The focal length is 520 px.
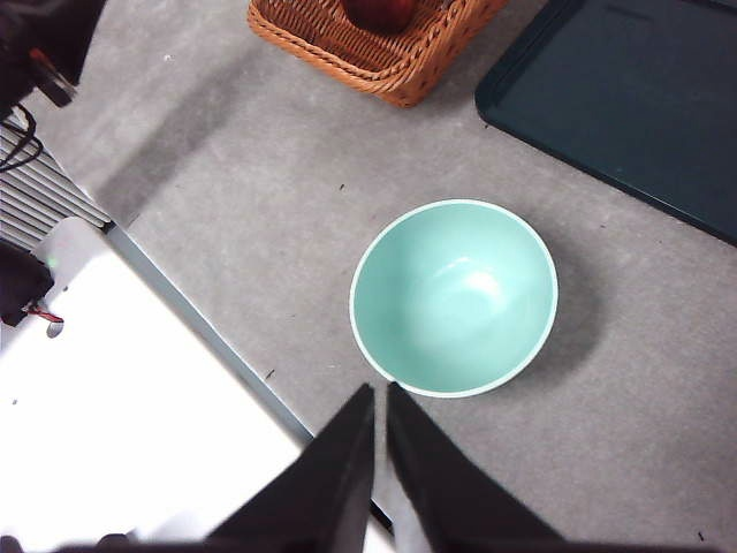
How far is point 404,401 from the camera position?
0.109m

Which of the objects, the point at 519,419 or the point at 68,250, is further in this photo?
the point at 68,250

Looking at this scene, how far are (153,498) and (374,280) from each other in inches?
8.82

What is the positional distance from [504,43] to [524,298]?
222 millimetres

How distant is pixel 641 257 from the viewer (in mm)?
321

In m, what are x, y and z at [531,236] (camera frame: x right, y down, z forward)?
(0.091, -0.023, 0.309)

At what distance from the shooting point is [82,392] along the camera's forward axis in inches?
17.00

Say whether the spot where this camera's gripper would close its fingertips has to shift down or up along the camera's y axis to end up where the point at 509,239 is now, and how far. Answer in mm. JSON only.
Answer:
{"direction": "up", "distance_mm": 52}

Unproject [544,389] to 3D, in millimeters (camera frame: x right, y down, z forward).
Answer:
(100, 69, 312)

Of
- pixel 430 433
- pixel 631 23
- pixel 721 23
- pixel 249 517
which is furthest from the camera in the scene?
pixel 631 23

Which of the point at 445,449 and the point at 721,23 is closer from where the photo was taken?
the point at 445,449

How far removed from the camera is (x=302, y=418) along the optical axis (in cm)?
35.7

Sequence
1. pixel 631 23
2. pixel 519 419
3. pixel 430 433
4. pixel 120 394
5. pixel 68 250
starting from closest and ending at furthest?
pixel 430 433, pixel 519 419, pixel 631 23, pixel 120 394, pixel 68 250

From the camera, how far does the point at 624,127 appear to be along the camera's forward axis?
0.354 metres

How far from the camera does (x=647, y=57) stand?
36.8 centimetres

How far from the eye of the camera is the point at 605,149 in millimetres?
353

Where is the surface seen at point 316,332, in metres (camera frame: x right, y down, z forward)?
(-0.045, 0.042, 0.379)

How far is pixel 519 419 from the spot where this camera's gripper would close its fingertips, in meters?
0.213

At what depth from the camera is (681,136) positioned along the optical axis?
0.338 meters

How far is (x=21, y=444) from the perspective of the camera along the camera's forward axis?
435 mm

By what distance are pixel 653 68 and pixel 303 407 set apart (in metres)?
0.339

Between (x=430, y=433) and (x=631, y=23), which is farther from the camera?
(x=631, y=23)

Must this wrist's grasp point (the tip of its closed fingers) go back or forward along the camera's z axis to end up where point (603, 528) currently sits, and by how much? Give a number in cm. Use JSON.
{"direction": "forward", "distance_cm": 15.2}

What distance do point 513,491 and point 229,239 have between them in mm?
292

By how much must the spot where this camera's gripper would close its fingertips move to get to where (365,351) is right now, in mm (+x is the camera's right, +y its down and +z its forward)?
(-9, 18, 196)

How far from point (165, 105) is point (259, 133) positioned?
135 millimetres
